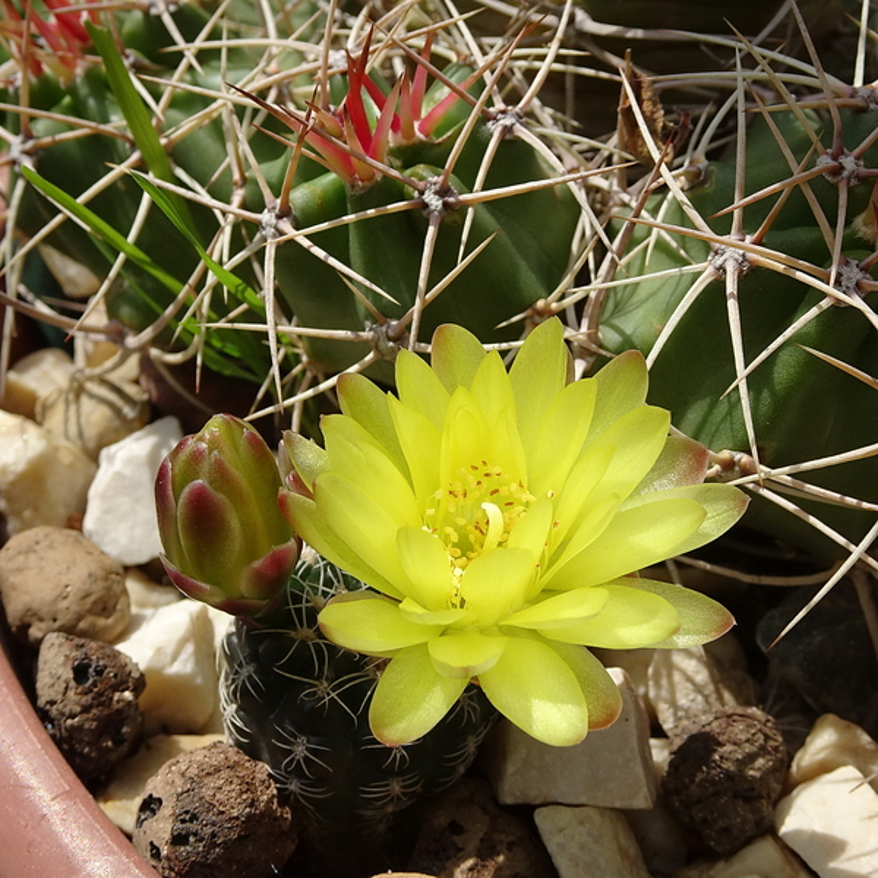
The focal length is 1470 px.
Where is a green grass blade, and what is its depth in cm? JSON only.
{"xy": [135, 110], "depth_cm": 18.4}
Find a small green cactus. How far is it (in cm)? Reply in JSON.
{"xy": [332, 729], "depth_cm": 15.7}
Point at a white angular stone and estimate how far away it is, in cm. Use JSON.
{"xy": [578, 763], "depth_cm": 17.1}
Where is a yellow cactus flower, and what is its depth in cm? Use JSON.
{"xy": [505, 530], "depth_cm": 15.0}
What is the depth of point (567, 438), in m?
0.143
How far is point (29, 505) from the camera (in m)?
0.213
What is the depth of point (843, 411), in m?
0.165
